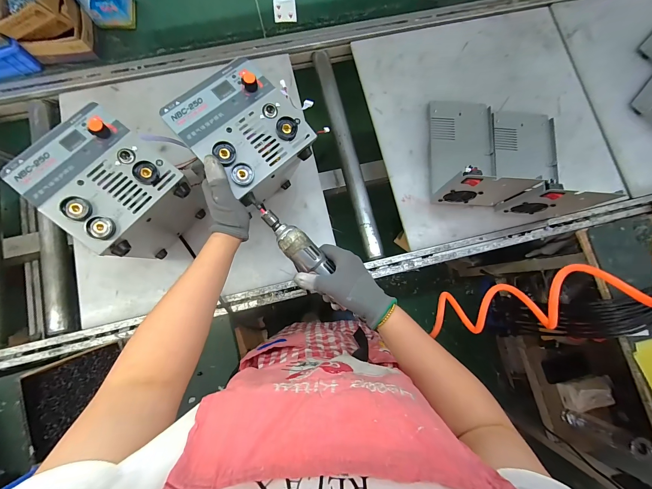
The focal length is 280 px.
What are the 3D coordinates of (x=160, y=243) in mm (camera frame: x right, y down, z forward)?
(-361, -2, 619)

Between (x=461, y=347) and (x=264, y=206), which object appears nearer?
(x=264, y=206)

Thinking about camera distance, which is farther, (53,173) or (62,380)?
(62,380)

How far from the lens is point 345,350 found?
475 mm

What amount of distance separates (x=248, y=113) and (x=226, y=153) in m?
0.07

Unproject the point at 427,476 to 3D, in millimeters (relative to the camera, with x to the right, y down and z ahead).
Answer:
(69, 157, 193)

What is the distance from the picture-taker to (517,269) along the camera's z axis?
1032mm

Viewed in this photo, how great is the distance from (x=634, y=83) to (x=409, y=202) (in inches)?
27.67

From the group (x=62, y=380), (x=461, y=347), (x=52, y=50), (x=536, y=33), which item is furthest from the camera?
(x=461, y=347)

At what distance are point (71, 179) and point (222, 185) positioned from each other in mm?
201

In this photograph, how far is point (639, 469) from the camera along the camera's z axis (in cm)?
82.0

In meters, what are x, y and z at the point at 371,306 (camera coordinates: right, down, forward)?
(0.061, 0.083, 0.381)

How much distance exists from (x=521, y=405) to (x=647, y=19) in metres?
1.41

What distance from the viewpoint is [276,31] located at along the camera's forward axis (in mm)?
762

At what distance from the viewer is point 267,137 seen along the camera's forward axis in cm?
41.6

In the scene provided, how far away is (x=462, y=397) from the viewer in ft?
1.17

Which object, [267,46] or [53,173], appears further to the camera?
[267,46]

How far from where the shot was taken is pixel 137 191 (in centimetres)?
39.8

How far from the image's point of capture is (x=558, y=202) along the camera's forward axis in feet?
1.96

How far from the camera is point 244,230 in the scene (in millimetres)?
414

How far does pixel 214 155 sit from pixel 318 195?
13.47 inches

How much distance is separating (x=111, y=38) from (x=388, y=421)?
1041mm

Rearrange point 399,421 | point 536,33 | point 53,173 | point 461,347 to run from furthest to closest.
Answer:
point 461,347, point 536,33, point 53,173, point 399,421
